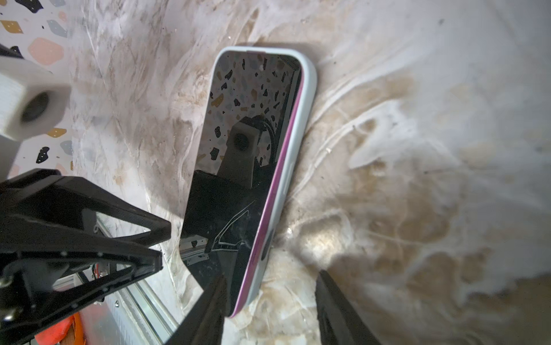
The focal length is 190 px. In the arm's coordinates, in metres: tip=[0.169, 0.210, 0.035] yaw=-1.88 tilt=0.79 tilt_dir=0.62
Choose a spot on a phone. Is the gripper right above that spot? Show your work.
Phone: pixel (238, 155)
Where the gripper would land: (293, 263)
Gap right in the picture ≈ -0.030 m
Gap up in the picture ≈ 0.059 m
Picture right, in the arm's axes = (cos(yaw), sin(yaw)) = (cos(-1.88), sin(-1.88)) = (-0.304, -0.953)
Picture up, in the arm's axes = (-sin(yaw), cos(yaw)) = (0.953, -0.304)
Move = gap right × picture right + gap up × picture up = -0.030 × (-0.304, -0.953) + 0.059 × (0.953, -0.304) = (0.065, 0.011) m
Target = tip + move = (0.169, 0.210) + (0.065, 0.011) = (0.234, 0.221) m
Length of the move = √(0.065² + 0.011²) = 0.066 m
Lined up (within 0.02 m)? 0.066 ≥ 0.02, so no
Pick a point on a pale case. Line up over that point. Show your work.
Pale case: pixel (308, 98)
Where the gripper would land: (293, 263)
Gap right in the picture ≈ 0.013 m
Gap up in the picture ≈ 0.083 m
Picture right, in the arm's axes = (cos(yaw), sin(yaw)) = (cos(-1.88), sin(-1.88)) = (-0.304, -0.953)
Picture up, in the arm's axes = (-sin(yaw), cos(yaw)) = (0.953, -0.304)
Move = gap right × picture right + gap up × picture up = 0.013 × (-0.304, -0.953) + 0.083 × (0.953, -0.304) = (0.075, -0.038) m
Target = tip + move = (0.169, 0.210) + (0.075, -0.038) = (0.244, 0.172) m
Length of the move = √(0.075² + (-0.038)²) = 0.084 m
Lined up to begin with (within 0.02 m)? 0.084 ≥ 0.02, so no
